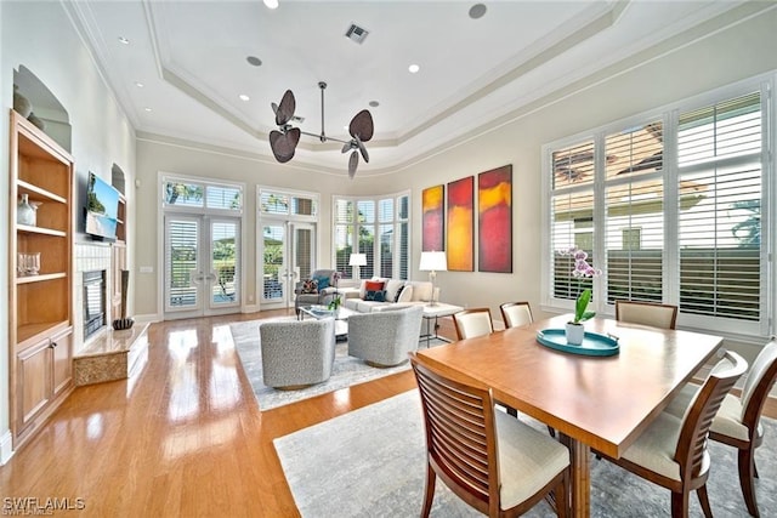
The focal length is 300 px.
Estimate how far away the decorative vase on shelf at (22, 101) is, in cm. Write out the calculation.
Endpoints: (13, 87), (31, 112)
Real size ≈ 22.3 cm
Size in the image = √((31 - 13)² + (112 - 87)²) = 31 px
Distance = focal length × real size / size in the image = 300 × 22.3 / 31 = 215.8 cm
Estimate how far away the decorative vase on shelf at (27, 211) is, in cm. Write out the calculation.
Endpoints: (26, 193), (23, 225)
Real size ≈ 24.3 cm
Size in the image = √((26 - 23)² + (225 - 193)²) = 32 px
Distance = focal length × real size / size in the image = 300 × 24.3 / 32 = 227.8 cm
